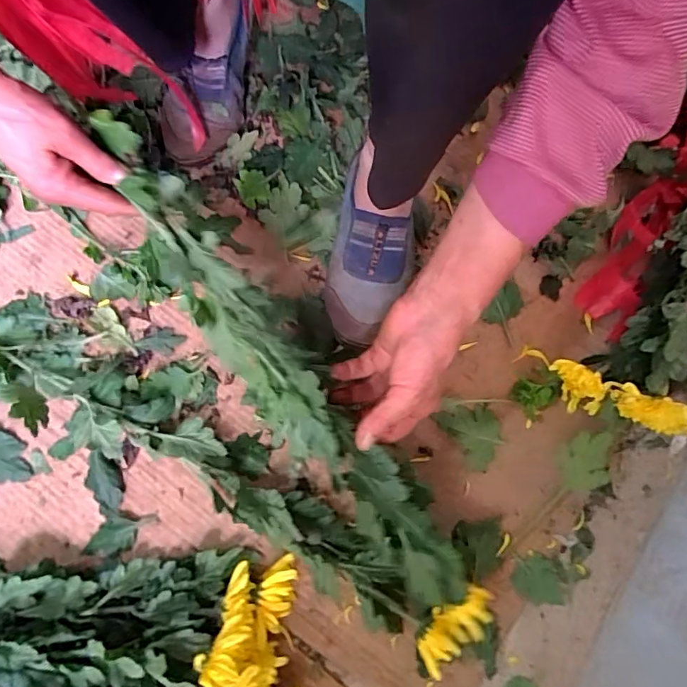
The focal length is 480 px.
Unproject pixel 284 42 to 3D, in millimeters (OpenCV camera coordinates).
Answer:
(-73, -370, 579)

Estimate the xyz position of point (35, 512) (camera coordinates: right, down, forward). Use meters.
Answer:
(-0.302, 0.165, 0.478)

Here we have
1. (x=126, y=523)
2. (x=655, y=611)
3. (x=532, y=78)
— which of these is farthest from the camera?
(x=126, y=523)

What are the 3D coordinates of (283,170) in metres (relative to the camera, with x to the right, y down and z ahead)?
(-0.068, -0.197, 0.539)

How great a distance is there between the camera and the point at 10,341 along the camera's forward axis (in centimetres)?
49.8

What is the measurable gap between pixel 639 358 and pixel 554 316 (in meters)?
0.09

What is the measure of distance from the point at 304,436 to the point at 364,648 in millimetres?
216

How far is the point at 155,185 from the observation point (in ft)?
1.24

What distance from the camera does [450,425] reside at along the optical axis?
494 mm

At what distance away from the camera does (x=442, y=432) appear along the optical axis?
0.49 m

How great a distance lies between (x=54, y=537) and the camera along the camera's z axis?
0.47m

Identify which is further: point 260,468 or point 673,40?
point 260,468

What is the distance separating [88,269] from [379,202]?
1.122 feet

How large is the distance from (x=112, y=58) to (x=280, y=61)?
0.770 feet

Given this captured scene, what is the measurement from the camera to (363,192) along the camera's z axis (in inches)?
18.41

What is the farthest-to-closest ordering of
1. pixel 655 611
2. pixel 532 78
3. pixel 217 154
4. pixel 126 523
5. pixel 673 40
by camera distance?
pixel 217 154, pixel 126 523, pixel 655 611, pixel 532 78, pixel 673 40

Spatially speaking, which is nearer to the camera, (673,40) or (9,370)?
(673,40)

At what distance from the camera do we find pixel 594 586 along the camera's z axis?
477 millimetres

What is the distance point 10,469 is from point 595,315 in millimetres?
616

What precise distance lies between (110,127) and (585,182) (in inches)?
13.62

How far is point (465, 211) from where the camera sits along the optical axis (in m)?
0.33

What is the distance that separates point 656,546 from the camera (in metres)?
0.46

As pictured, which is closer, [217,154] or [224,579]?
[224,579]
